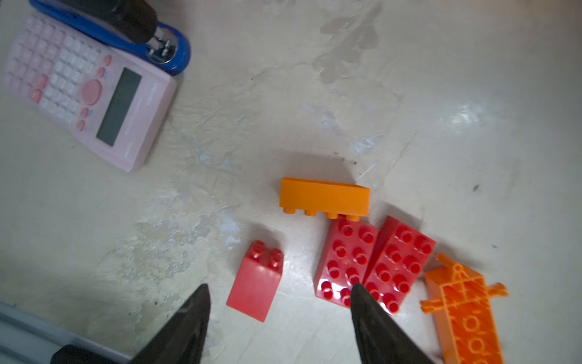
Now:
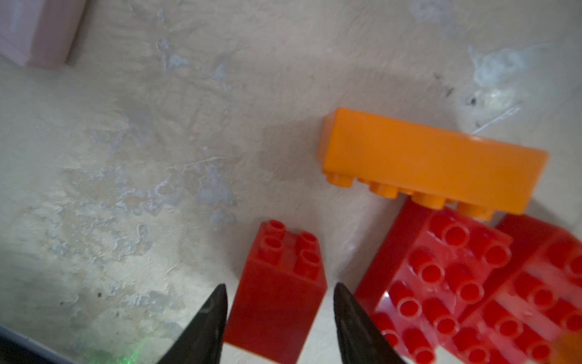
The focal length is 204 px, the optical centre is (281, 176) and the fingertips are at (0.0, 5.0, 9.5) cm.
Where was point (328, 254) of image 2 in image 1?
[295, 253]
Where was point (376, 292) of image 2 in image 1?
[321, 269]
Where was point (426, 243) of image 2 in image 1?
[338, 237]
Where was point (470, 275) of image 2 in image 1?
[361, 250]
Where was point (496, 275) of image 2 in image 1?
[378, 249]
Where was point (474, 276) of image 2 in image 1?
[362, 250]
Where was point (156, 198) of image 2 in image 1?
[193, 234]
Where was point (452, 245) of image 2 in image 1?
[348, 236]
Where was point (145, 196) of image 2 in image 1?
[186, 233]
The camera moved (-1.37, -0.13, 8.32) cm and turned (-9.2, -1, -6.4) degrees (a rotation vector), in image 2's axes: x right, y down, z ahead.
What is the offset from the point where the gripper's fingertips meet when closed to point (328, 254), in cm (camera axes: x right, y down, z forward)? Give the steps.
Same point in image 1: (295, 253)
Lens distortion: small
Corrected for the turn = (295, 253) rotated by (9.2, 1, 6.4) degrees = (291, 219)
Disparity in x = 291 - 328 = -37 px
Pixels from centre = 291 - 281 = 10 px
Depth = (focal length × move right - pixels from centre × move ahead) / disparity = (204 × (-1.37) - 10 × 8.32) / (-37) = (-279.48 - 83.2) / (-37) = -362.68 / (-37) = 9.8 cm
Right of the camera ≈ 2.3 cm
Down from the camera ≈ 3.5 cm
Offset = (right, down, depth) - fingertips = (2.3, 3.5, 9.8) - (0.0, 5.0, 9.5) = (2.3, -1.5, 0.3) cm
Between the fingers? maybe
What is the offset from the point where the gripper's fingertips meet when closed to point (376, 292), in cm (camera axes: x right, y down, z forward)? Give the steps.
Same point in image 1: (321, 269)
Lens distortion: small
Corrected for the turn = (321, 269) rotated by (9.2, 1, 6.4) degrees = (314, 236)
Disparity in x = 314 - 376 = -62 px
Pixels from centre = 314 - 281 = 33 px
Depth = (focal length × move right - pixels from centre × move ahead) / disparity = (204 × (-1.37) - 33 × 8.32) / (-62) = (-279.48 - 274.56) / (-62) = -554.04 / (-62) = 8.9 cm
Right of the camera ≈ 4.2 cm
Down from the camera ≈ 4.8 cm
Offset = (right, down, depth) - fingertips = (4.2, 4.8, 8.9) - (0.0, 5.0, 9.5) = (4.2, -0.2, -0.6) cm
Between the fingers? maybe
